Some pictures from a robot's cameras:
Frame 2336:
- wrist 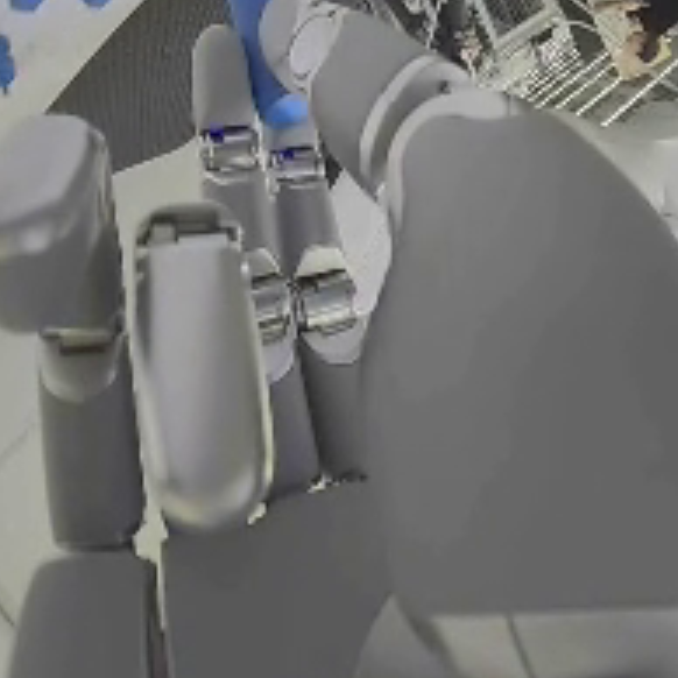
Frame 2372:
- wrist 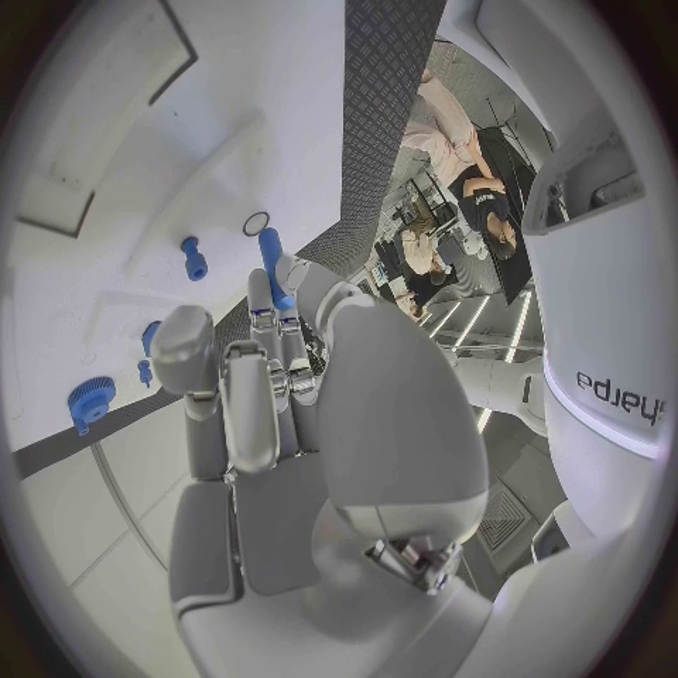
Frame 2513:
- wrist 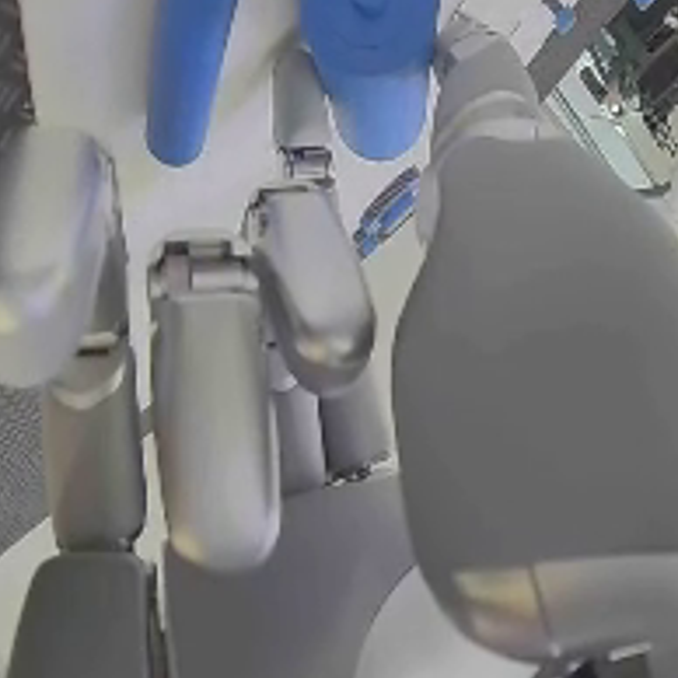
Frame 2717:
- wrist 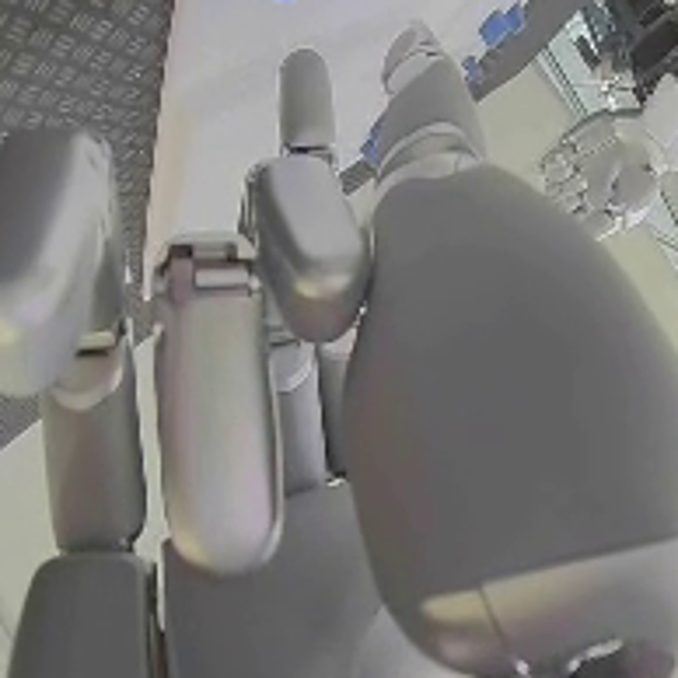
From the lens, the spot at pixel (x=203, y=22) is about 138mm away.
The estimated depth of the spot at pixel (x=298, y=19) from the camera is 170mm.
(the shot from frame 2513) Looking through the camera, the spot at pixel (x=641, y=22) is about 1297mm away.
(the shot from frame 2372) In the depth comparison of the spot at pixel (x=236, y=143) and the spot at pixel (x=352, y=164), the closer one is the spot at pixel (x=236, y=143).
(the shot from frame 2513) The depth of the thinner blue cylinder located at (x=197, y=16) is 65mm.
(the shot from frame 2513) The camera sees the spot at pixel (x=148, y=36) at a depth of 81mm.
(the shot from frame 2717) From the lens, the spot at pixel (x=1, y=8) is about 88mm away.
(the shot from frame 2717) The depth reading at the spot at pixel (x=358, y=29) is 206mm.
